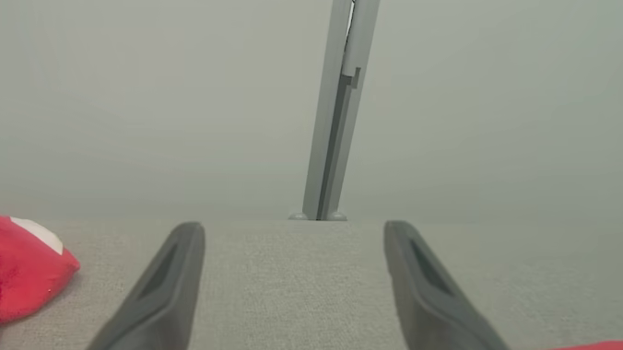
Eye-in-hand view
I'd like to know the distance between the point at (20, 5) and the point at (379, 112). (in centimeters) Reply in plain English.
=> The Euclidean distance from the point at (20, 5) to the point at (379, 112) measures 55.4 centimeters.
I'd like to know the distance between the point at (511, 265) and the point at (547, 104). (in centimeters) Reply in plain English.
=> The Euclidean distance from the point at (511, 265) to the point at (547, 104) measures 50.0 centimeters.
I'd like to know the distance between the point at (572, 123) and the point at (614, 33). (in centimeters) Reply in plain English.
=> The Euclidean distance from the point at (572, 123) to the point at (614, 33) measures 17.1 centimeters.
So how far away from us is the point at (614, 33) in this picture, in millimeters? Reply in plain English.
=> Measured from the camera, the point at (614, 33) is 802 millimeters away.
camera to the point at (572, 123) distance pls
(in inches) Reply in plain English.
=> Measured from the camera, the point at (572, 123) is 33.9 inches away.
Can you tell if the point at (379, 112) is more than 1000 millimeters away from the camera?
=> nope
